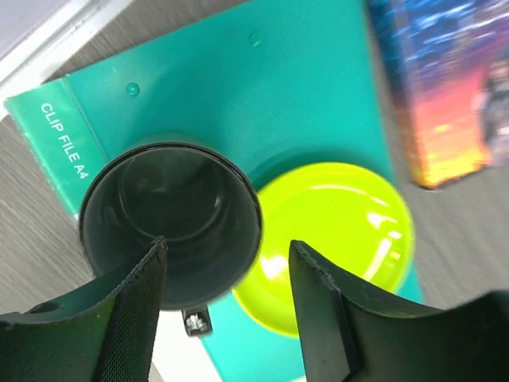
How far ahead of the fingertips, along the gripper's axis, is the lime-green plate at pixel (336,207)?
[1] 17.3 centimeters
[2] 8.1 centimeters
2
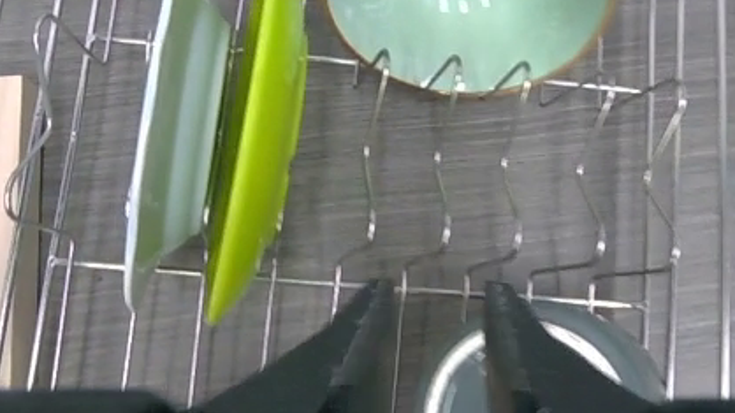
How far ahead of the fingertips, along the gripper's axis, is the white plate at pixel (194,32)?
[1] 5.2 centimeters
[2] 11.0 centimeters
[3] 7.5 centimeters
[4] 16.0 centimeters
2
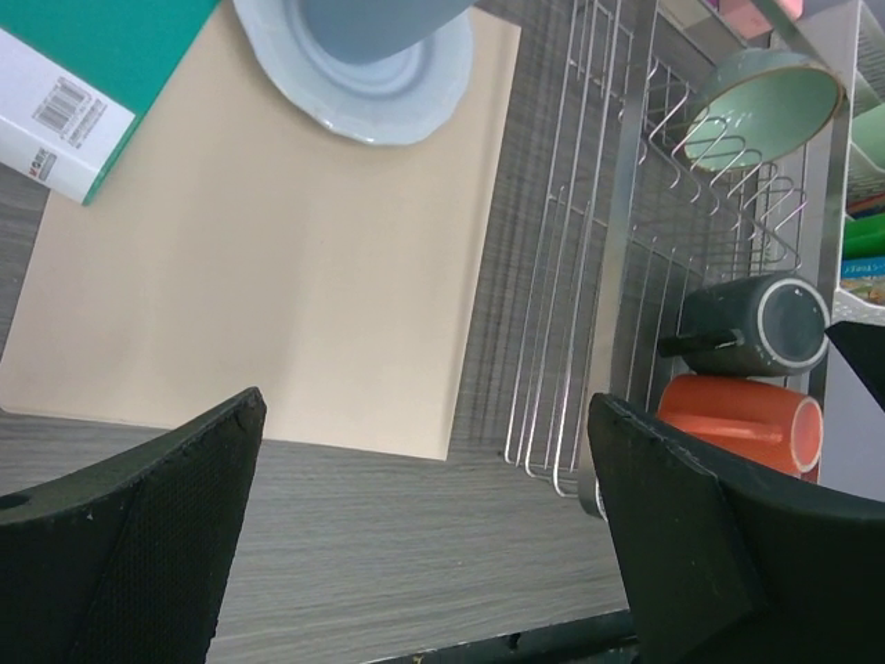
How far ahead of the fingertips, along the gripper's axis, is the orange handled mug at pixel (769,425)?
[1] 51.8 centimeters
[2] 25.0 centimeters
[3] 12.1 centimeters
3
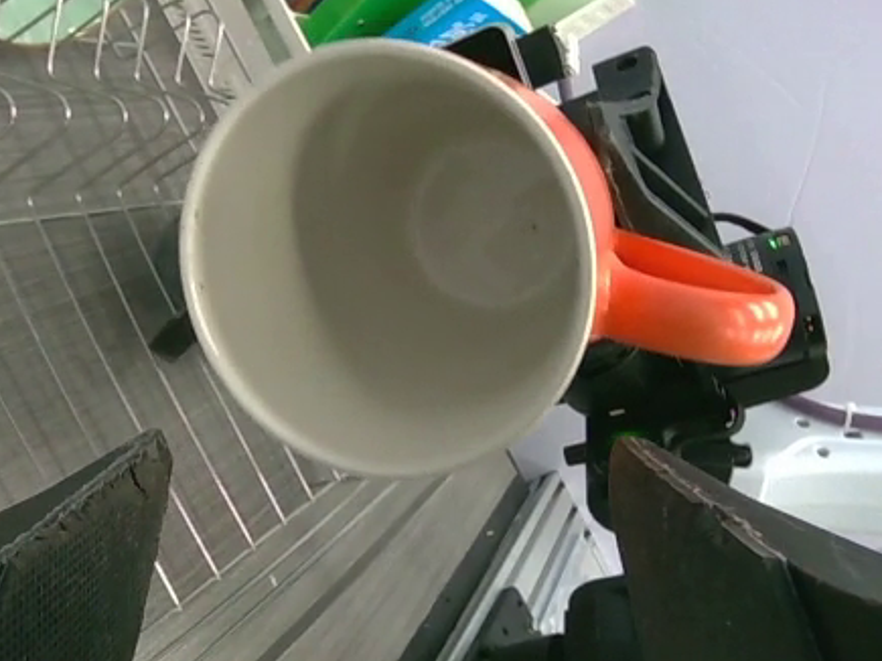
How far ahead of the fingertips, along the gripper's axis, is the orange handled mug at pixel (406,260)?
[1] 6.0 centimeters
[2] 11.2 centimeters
1
